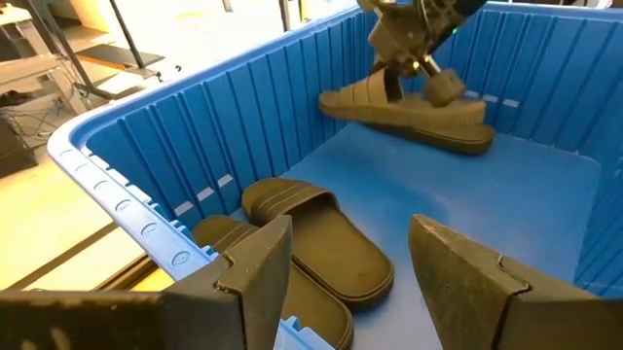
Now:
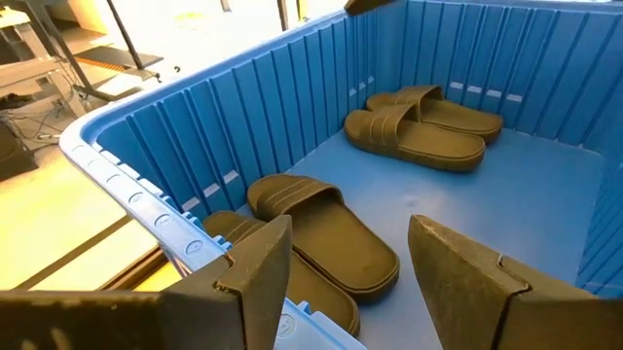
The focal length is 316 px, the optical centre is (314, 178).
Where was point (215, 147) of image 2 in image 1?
[209, 150]
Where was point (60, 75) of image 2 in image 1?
[61, 73]
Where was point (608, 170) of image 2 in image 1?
[605, 177]
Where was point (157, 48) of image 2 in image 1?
[158, 46]
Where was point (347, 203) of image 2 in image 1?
[341, 209]
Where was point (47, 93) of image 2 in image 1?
[47, 91]
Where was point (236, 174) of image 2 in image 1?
[230, 178]
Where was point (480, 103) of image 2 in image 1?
hidden
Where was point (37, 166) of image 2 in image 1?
[37, 164]
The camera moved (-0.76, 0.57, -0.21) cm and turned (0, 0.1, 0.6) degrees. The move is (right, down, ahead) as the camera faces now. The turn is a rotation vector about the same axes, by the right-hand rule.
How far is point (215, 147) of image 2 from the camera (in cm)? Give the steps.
Same point in image 1: (209, 150)
Lens distortion: small
Without the rotation = (209, 150) rotated by (0, -0.1, -0.6) degrees = (208, 151)
Disparity in x = 208 - 215 = -7 px, too small to triangulate
Depth by eye: about 38.7 cm
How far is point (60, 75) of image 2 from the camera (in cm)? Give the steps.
Same point in image 1: (61, 73)
Lens distortion: small
Without the rotation = (61, 73) rotated by (0, -0.1, -0.6) degrees = (59, 76)
Disparity in x = 59 - 60 = -1 px, too small to triangulate
Depth by eye: about 254.1 cm
